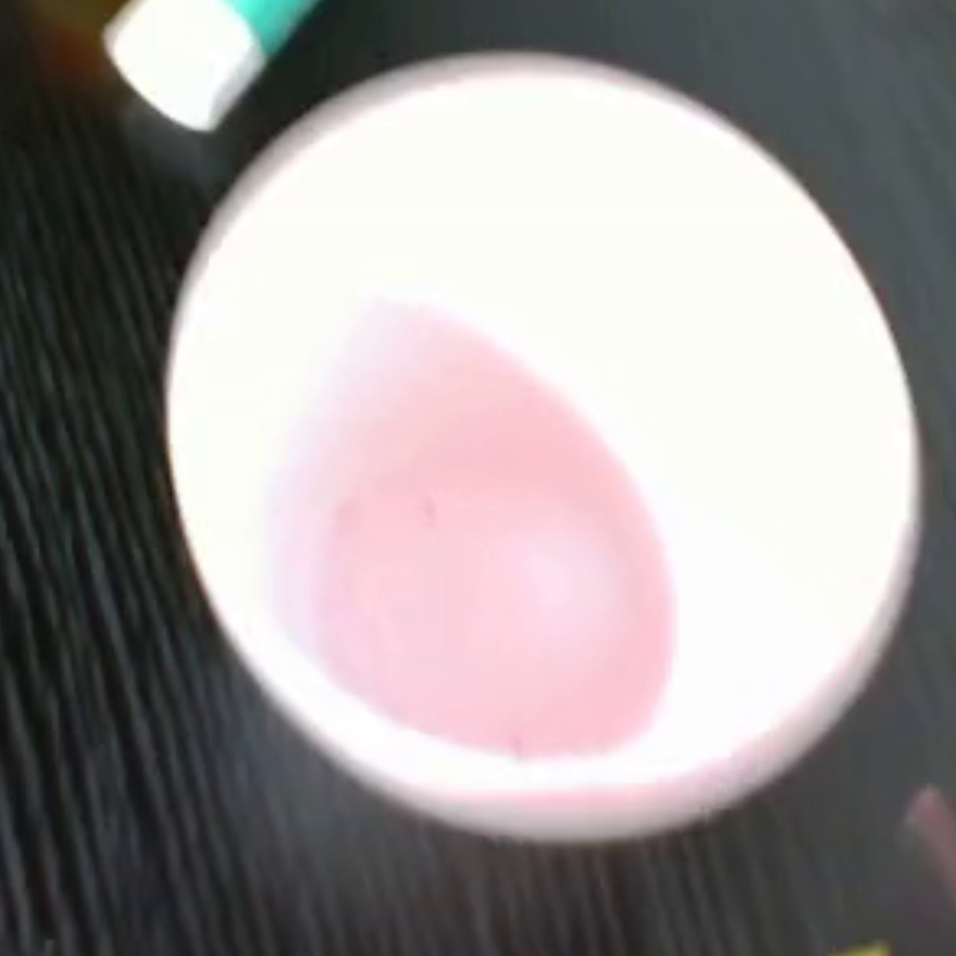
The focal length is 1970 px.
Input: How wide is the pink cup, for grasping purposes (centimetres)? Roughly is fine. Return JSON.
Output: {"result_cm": 12}
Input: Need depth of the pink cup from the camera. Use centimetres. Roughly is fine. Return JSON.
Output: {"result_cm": 32}
